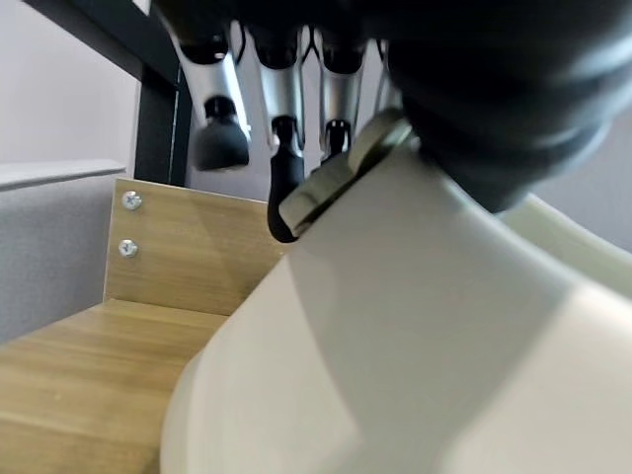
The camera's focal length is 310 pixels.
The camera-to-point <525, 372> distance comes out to 59 millimeters.
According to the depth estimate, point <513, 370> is 60 millimeters from the camera.
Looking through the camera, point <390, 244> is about 79 millimeters away.
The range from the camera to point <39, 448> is 87 millimeters.
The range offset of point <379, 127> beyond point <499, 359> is 25 millimeters.
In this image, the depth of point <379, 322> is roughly 72 millimeters.
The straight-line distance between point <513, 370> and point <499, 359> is 3 millimeters.
